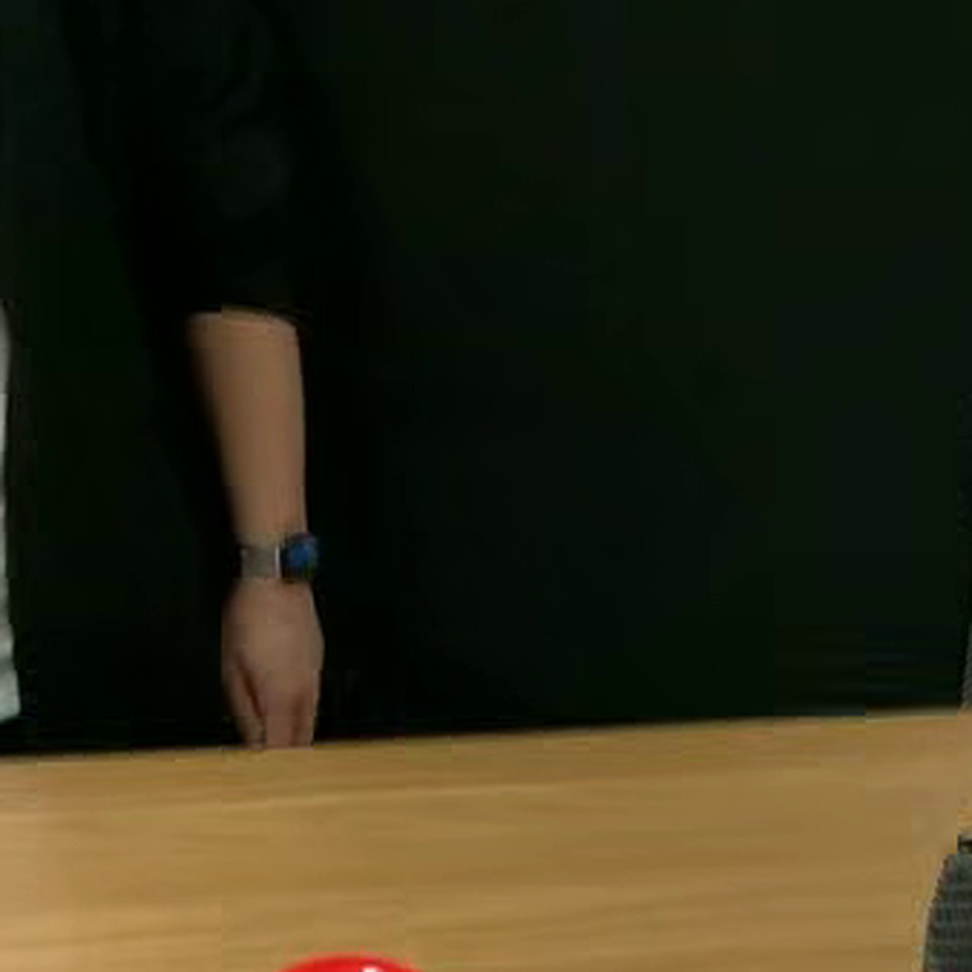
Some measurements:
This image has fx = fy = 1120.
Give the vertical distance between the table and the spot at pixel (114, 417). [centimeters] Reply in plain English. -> Its height is 20.3cm.
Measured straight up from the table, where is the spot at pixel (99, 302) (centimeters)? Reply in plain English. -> Its height is 27.1cm.
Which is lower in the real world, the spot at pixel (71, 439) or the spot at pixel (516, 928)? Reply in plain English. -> It's the spot at pixel (516, 928).
